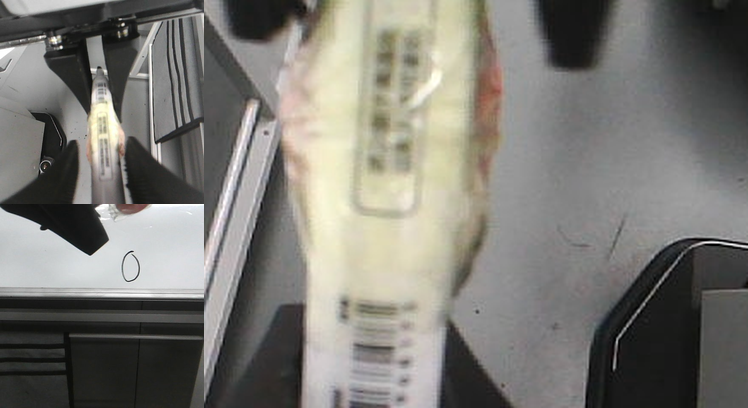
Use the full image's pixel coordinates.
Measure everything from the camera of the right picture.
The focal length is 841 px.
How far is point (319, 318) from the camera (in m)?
0.078
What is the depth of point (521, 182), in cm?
108.4
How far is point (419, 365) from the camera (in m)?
0.079
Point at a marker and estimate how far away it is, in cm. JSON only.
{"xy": [388, 93], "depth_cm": 7.1}
